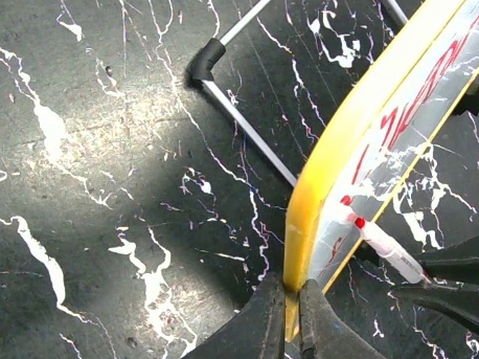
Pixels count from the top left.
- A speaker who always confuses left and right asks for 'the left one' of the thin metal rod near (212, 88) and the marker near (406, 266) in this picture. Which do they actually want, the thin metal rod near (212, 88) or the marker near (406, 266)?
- The marker
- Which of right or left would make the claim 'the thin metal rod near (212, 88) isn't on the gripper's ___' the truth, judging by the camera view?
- Right
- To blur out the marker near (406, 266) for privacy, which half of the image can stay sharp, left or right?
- Left
